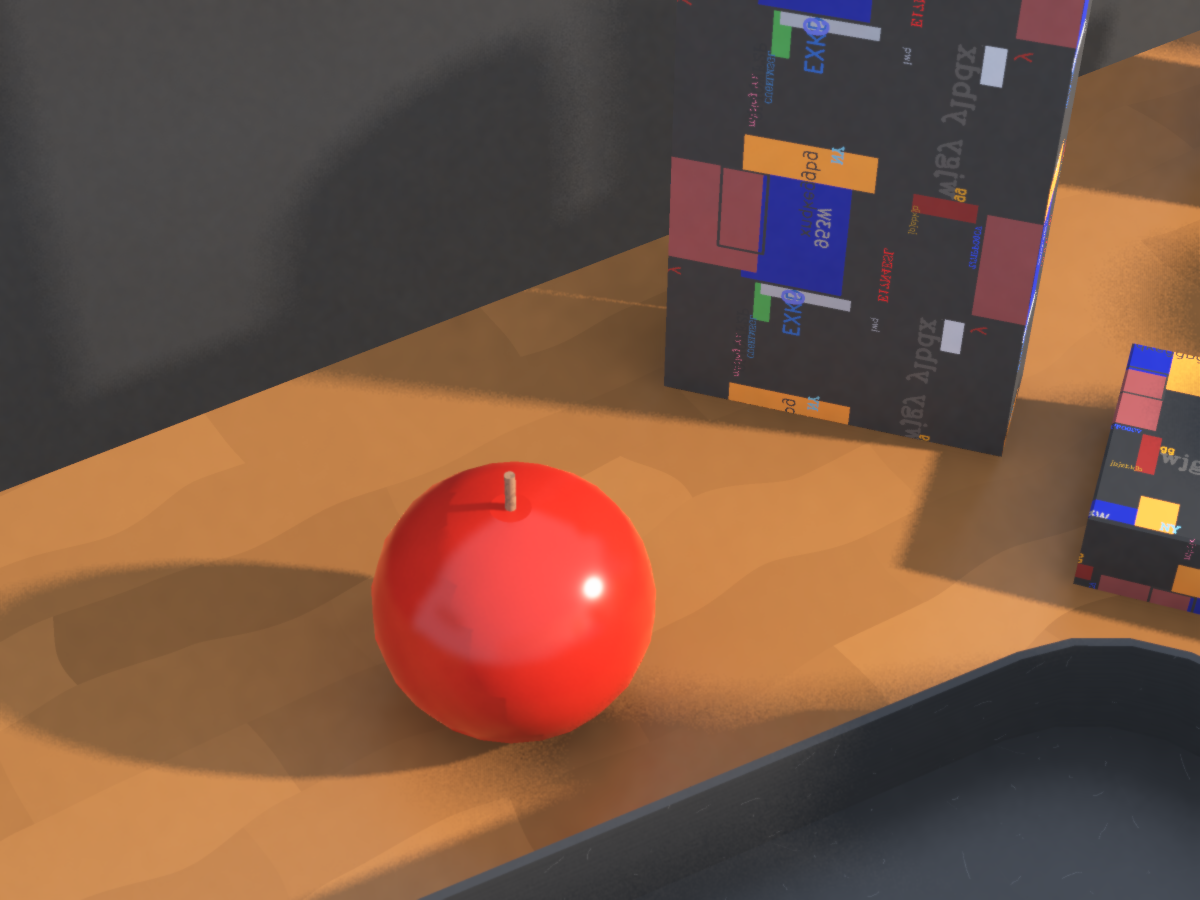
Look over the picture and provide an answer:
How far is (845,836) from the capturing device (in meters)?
0.489

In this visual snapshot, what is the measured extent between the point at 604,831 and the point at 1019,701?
112 millimetres

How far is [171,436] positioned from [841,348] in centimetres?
18.9

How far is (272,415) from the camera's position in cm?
60.0

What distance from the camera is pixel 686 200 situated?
0.562 metres

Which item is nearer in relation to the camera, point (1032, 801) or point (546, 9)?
point (1032, 801)

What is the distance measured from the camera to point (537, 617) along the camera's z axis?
472 millimetres

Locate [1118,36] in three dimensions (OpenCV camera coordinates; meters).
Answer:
(0.246, -0.196, 1.002)

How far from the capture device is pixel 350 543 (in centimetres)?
56.2

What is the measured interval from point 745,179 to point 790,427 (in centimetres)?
8.0

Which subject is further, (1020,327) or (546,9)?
(546,9)

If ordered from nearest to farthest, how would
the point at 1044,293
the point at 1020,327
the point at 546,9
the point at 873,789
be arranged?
1. the point at 873,789
2. the point at 1020,327
3. the point at 1044,293
4. the point at 546,9

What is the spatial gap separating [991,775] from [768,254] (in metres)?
0.152

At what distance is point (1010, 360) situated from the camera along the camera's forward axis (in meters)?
0.564

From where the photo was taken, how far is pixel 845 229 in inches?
21.76

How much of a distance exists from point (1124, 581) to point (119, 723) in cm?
25.7

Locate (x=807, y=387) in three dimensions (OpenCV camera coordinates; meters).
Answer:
(0.058, -0.018, 0.592)

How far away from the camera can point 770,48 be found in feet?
1.718

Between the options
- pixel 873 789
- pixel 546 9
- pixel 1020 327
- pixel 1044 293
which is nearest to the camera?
pixel 873 789

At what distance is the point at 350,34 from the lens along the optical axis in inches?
29.77

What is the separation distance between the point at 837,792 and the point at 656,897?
0.161ft

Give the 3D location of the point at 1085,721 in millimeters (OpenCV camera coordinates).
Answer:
(118, 66, 512)
